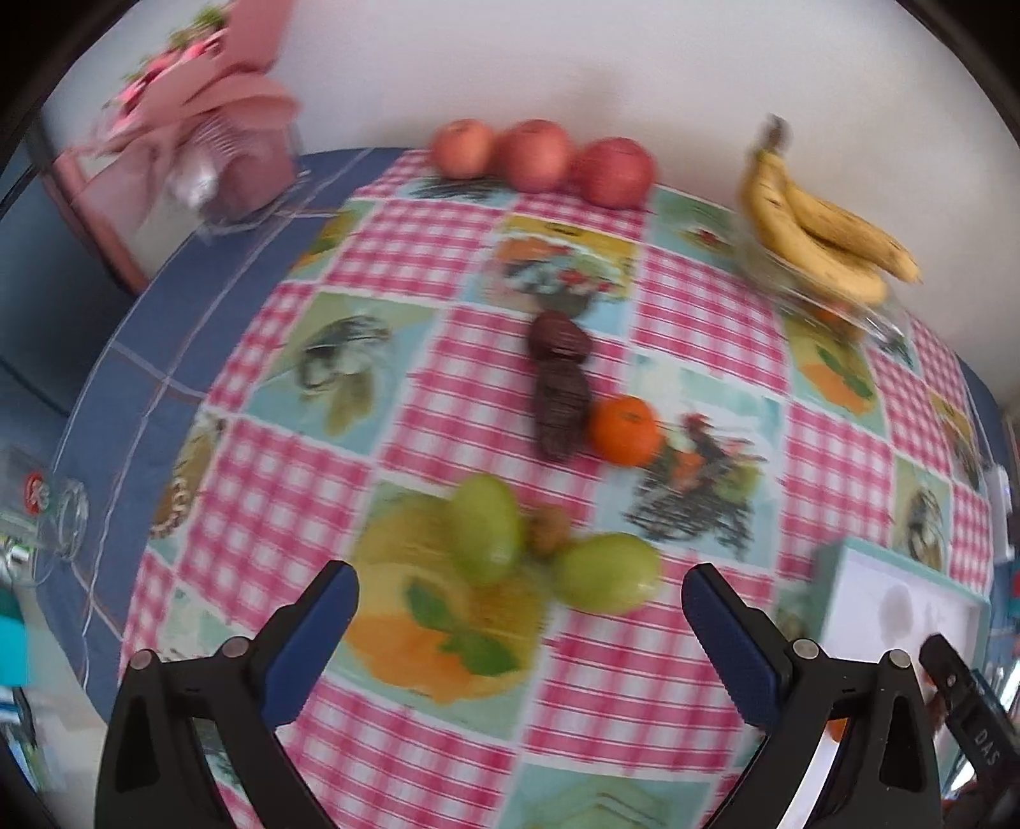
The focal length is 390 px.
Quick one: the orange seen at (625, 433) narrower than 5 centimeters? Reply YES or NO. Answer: YES
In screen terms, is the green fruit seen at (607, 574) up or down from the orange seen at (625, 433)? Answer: down
